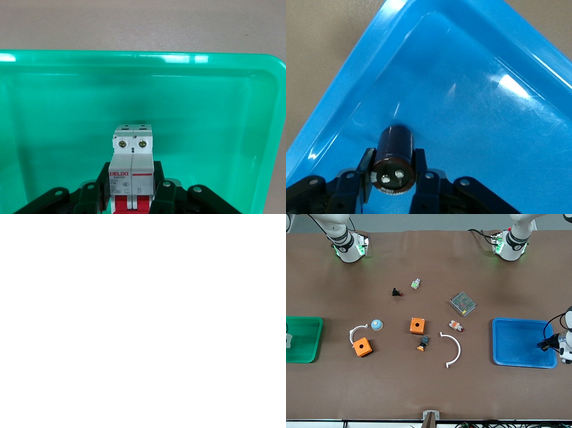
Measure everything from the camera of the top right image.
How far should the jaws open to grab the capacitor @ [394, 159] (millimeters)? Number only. 25
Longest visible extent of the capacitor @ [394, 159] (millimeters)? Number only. 52
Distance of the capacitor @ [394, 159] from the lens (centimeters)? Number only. 13
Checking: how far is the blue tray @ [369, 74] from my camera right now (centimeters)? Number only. 15
